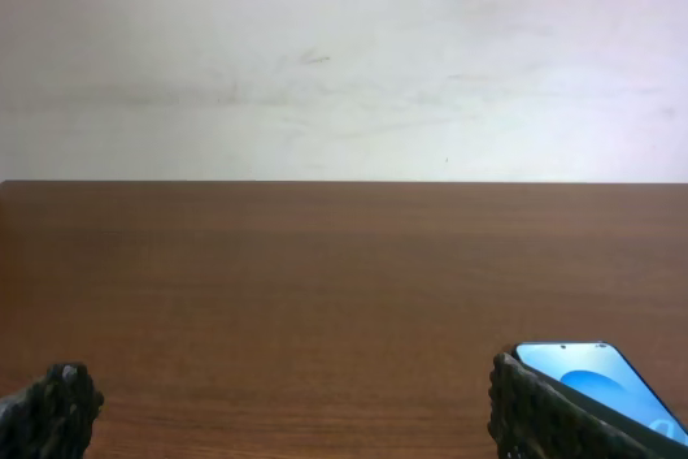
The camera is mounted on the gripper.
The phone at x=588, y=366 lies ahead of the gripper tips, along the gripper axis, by 15.7 centimetres.
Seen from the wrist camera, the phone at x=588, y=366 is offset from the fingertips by 20.9 centimetres right.
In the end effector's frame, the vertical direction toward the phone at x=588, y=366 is down.
